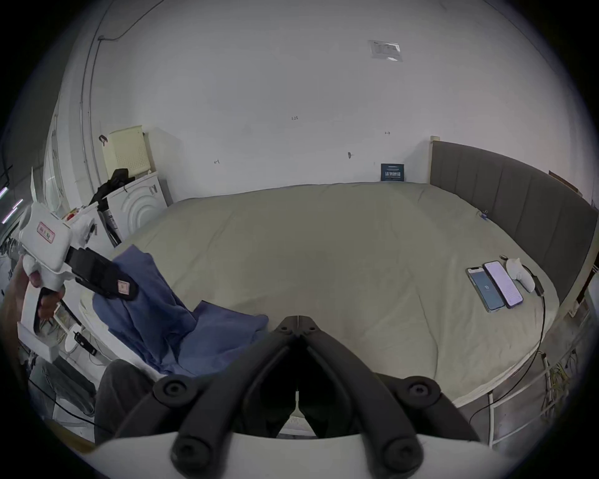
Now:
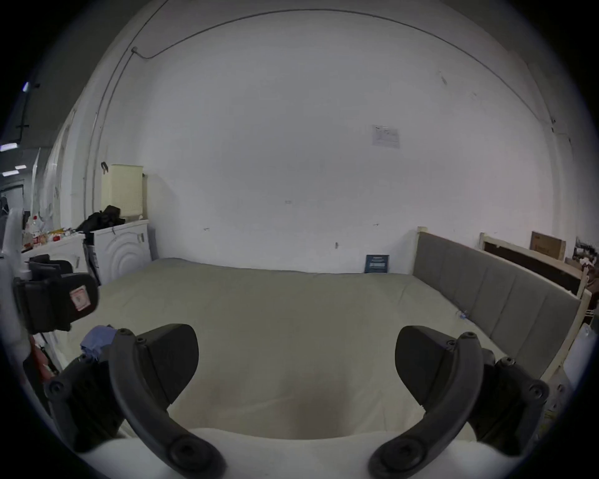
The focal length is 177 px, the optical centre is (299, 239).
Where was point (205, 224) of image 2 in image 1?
[214, 158]
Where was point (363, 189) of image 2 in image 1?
[369, 99]
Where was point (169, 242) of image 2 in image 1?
[181, 186]
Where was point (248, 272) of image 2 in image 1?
[263, 192]
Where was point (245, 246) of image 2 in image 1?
[257, 169]
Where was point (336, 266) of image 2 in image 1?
[351, 177]
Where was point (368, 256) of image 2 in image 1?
[383, 165]
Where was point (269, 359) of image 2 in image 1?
[291, 248]
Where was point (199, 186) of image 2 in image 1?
[202, 124]
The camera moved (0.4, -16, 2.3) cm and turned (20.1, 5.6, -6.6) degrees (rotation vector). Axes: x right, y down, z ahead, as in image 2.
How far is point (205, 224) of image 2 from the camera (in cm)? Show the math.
Match in image 1: (214, 158)
Lens distortion: too large to triangulate
Depth by eye ≈ 123.6 cm
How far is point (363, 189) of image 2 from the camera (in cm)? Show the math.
Match in image 1: (369, 99)
Lens distortion: too large to triangulate
Depth by eye ≈ 111.5 cm
